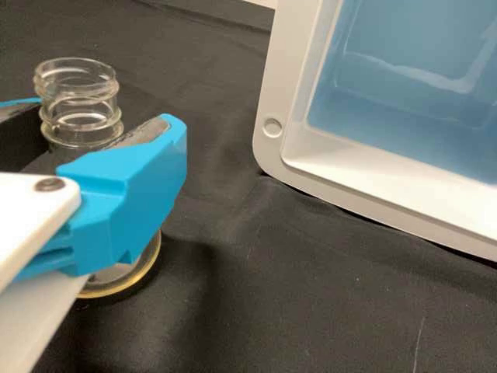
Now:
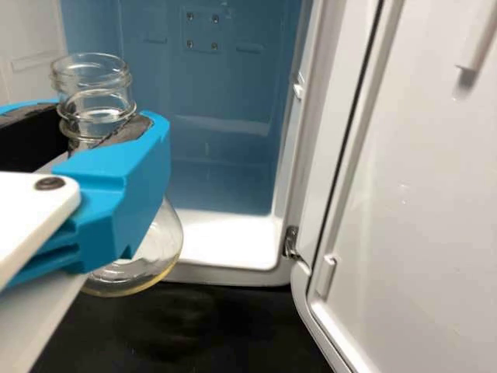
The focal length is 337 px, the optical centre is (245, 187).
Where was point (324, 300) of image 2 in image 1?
out of view
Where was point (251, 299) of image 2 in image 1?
[475, 268]
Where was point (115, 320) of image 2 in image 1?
[334, 243]
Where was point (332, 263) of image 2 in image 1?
out of view
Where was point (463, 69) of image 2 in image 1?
out of view
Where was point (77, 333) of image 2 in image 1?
[302, 244]
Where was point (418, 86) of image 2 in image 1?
out of view
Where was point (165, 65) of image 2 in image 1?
out of view
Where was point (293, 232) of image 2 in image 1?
out of view
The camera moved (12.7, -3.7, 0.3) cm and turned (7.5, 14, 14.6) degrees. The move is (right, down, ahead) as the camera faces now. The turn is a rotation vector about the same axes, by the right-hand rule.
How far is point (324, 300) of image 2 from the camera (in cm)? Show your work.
Match in image 1: out of view, so can't triangulate
Estimated depth ≈ 26.2 cm
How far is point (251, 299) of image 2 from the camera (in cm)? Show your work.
Match in image 1: (475, 268)
Lens distortion: small
Corrected for the turn = (475, 268) rotated by (-7.5, -14, -14.6) degrees = (391, 257)
Disparity in x = 391 - 251 = 140 px
Pixels from centre = 391 - 245 = 146 px
Depth = (focal length × move right - pixels from centre × move ahead) / disparity = (337 × 12.7 - 146 × 0.3) / 140 = (4279.9 - 43.8) / 140 = 4236.1 / 140 = 30.3 cm
